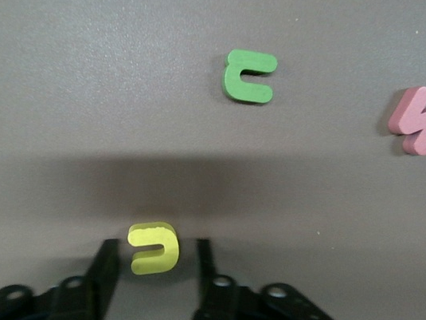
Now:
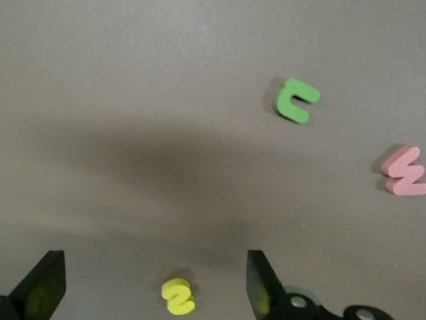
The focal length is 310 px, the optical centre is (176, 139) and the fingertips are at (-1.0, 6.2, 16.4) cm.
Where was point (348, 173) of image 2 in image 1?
[350, 147]
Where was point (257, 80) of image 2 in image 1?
[193, 68]
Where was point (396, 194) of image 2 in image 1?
[421, 153]
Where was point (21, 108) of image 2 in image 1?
out of view
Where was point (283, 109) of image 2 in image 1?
[236, 93]
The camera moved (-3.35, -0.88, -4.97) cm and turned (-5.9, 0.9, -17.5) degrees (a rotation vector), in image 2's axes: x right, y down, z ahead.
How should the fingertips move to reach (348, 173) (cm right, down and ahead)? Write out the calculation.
In image 1: (350, 147)
Lens distortion: small
Corrected for the turn = (350, 147) rotated by (5.9, -0.9, 17.5) degrees = (337, 166)
Disparity in x = 337 − 348 = -11 px
Pixels from centre = 337 − 176 = 161 px
Depth = (focal length × move right − pixels from centre × move ahead) / disparity = (310 × (-3.35) − 161 × (-4.97)) / (-11) = (-1038.5 − (-800.17)) / (-11) = -238.33 / (-11) = 21.7 cm
Right of the camera ≈ 12.2 cm
Down from the camera ≈ 2.4 cm
From the fingertips = (right, down, depth) − fingertips = (12.2, 2.4, 21.7) − (-1.0, 6.2, 16.4) = (13.2, -3.8, 5.3) cm
Is that point where the fingertips would close? no
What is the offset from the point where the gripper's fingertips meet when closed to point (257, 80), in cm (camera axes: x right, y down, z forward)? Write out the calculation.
In image 1: (193, 68)
Lens distortion: small
Corrected for the turn = (193, 68) rotated by (5.9, -0.9, 17.5) degrees = (215, 42)
Disparity in x = 215 − 257 = -42 px
Pixels from centre = 215 − 176 = 39 px
Depth = (focal length × move right − pixels from centre × move ahead) / disparity = (310 × (-3.35) − 39 × (-4.97)) / (-42) = (-1038.5 − (-193.83)) / (-42) = -844.67 / (-42) = 20.1 cm
Right of the camera = (x − centre x) × depth / focal length = (257 − 176) × 20.1 / 310 = 5.3 cm
Down from the camera = (y − centre y) × depth / focal length = (80 − 139) × 20.1 / 310 = -3.8 cm
From the fingertips = (right, down, depth) − fingertips = (5.3, -3.8, 20.1) − (-1.0, 6.2, 16.4) = (6.3, -10.0, 3.7) cm
Is that point where the fingertips would close? no
